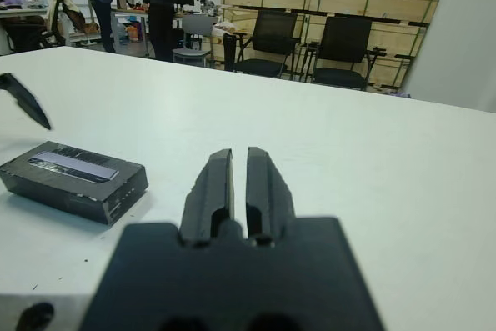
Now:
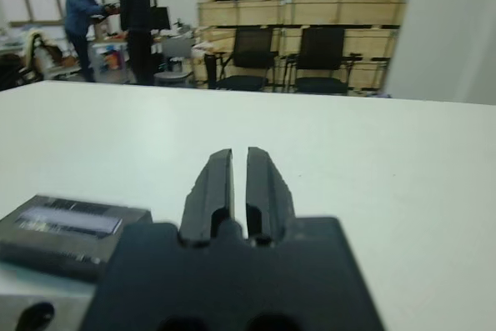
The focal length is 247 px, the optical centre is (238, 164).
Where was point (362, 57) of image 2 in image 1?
[386, 53]
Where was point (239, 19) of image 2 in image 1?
[264, 1]
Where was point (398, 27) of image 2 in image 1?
[427, 25]
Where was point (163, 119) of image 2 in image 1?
[172, 93]
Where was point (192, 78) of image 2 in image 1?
[210, 58]
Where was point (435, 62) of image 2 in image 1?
[459, 66]
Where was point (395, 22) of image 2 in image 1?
[424, 19]
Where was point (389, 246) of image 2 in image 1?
[353, 224]
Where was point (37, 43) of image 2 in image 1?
[60, 7]
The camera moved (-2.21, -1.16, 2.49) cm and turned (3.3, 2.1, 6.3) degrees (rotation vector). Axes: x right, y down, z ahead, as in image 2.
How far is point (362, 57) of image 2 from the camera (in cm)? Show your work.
Match in image 1: (386, 53)
Lens distortion: small
Without the rotation = (386, 53) rotated by (-3.3, -2.1, -6.3) degrees = (359, 57)
Parallax in x = 359 - 362 = -3 px, too small to triangulate
Depth by eye ≈ 232.6 cm
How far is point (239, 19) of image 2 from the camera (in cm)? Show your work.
Match in image 1: (264, 1)
Lens distortion: small
Without the rotation = (264, 1) rotated by (-3.3, -2.1, -6.3) degrees = (238, 20)
Parallax in x = 238 - 239 = -1 px, too small to triangulate
Depth by eye ≈ 266.5 cm
